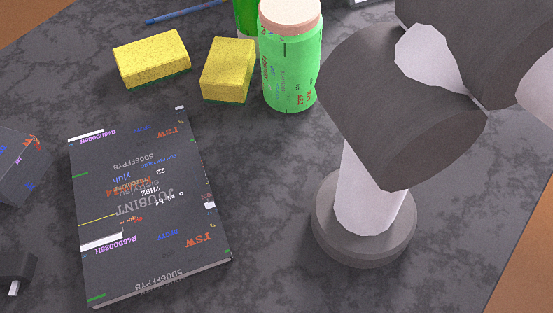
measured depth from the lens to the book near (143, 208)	0.474 metres
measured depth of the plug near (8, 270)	0.432 metres
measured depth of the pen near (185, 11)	0.669 metres
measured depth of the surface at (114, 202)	0.479 metres
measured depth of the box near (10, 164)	0.471 metres
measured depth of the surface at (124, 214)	0.470 metres
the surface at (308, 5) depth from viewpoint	0.454 metres
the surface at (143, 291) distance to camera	0.439 metres
